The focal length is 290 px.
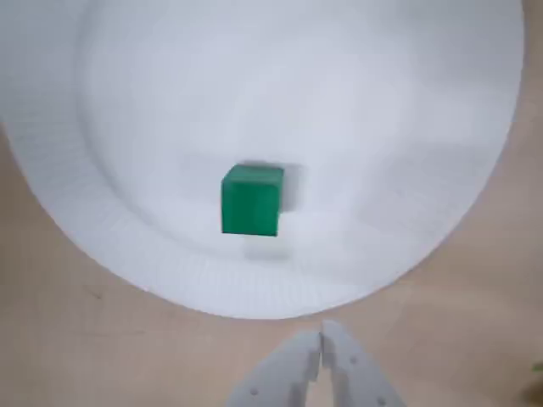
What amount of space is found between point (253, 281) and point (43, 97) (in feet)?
0.365

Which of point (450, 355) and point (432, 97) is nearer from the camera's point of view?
point (432, 97)

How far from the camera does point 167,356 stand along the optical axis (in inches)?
6.54

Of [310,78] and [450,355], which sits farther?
[450,355]

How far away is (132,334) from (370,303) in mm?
125

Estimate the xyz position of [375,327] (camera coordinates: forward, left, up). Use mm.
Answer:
(145, -62, -51)

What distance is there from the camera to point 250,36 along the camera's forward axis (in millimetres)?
101

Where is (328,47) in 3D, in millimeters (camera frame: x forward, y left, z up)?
(101, -28, 60)

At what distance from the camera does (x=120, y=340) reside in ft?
0.540

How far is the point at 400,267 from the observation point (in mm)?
125

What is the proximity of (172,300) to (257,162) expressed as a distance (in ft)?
0.251

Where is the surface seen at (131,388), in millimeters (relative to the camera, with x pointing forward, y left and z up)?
(181, 71, -102)

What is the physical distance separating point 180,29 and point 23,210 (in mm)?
109

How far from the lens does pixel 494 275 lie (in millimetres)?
131

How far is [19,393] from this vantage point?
188 mm

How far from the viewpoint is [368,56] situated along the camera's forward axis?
101 mm

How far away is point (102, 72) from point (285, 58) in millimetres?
66

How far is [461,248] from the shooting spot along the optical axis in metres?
0.127

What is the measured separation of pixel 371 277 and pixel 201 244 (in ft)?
0.247

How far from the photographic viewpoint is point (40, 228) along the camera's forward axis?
14.1cm
